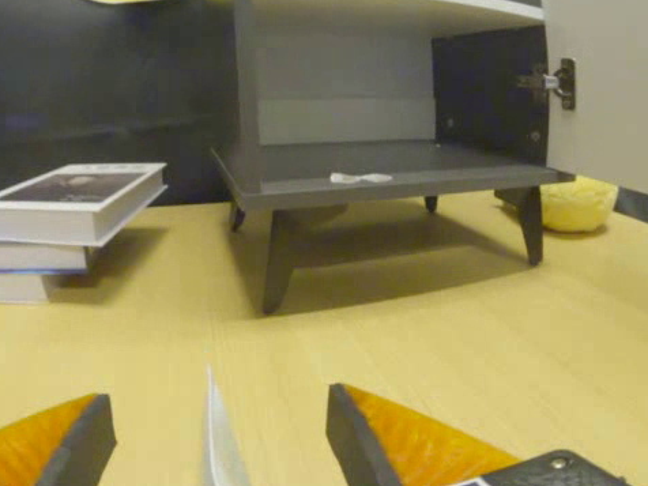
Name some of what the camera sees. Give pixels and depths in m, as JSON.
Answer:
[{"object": "desk", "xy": [467, 351], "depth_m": 0.371}]

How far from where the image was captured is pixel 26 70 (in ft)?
1.943

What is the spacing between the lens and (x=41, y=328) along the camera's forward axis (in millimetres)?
356

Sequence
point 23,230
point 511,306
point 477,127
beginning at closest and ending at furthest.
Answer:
point 23,230, point 511,306, point 477,127

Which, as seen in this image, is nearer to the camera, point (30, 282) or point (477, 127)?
point (30, 282)

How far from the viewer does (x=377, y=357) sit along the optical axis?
0.367m

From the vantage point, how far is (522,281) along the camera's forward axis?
50.0 centimetres

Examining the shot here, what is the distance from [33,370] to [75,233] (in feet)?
0.520

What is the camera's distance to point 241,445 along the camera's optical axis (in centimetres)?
26.1

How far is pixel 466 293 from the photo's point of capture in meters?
0.477

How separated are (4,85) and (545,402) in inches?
36.87

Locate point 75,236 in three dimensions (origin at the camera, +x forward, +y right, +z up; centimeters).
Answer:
(37.0, -23.8, 0.3)

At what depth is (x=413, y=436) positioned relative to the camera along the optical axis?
0.389 ft

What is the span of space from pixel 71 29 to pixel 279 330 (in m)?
0.695

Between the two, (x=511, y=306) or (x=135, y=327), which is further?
(x=511, y=306)

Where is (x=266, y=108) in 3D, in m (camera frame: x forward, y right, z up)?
(0.592, -0.078, 0.219)

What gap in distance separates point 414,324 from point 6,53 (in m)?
0.829

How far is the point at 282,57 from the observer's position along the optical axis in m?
0.569
